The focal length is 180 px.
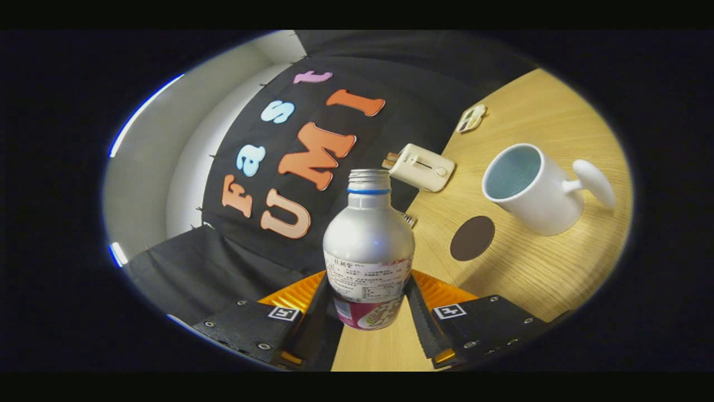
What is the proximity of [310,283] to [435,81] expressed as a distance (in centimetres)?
107.4

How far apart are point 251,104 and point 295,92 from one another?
310 millimetres

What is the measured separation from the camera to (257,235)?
100.3cm

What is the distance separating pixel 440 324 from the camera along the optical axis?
0.061m

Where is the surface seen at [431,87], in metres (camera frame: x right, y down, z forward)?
(0.356, -0.706, 0.686)

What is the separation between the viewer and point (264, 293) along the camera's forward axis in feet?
2.883

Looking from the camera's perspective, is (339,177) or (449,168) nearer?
(449,168)

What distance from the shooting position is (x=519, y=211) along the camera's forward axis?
11.9 cm

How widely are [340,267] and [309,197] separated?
84.7 cm

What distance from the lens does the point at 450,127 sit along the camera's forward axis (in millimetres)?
749

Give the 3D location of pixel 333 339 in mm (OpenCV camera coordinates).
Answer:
(-163, 876, 787)

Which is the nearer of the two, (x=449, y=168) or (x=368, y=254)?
(x=368, y=254)

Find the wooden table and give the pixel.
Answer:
[535,268]

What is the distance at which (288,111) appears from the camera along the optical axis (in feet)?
2.561

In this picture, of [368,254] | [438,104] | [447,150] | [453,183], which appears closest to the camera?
[368,254]

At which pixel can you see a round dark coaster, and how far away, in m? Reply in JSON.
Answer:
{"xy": [472, 238], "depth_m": 0.256}

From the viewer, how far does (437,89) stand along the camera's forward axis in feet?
2.247

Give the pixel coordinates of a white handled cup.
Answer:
(532, 187)

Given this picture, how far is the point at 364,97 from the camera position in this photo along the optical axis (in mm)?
736

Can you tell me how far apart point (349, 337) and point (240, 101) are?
1723 mm
